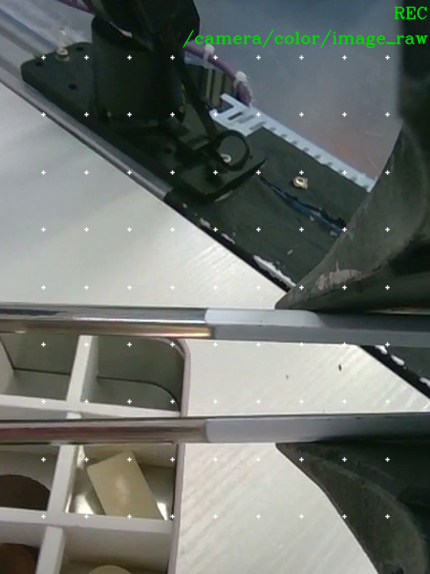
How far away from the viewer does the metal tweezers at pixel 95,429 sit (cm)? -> 11.3 centimetres
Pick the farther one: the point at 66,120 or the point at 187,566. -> the point at 66,120
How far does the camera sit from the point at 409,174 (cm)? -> 6.9 centimetres
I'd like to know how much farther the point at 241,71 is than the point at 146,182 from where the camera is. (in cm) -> 9.7 centimetres
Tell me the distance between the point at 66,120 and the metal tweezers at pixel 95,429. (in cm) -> 36.3 centimetres
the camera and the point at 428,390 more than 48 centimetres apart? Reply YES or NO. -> NO
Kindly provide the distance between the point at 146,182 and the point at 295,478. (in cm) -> 22.8 centimetres
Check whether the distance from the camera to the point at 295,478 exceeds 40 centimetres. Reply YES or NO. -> NO
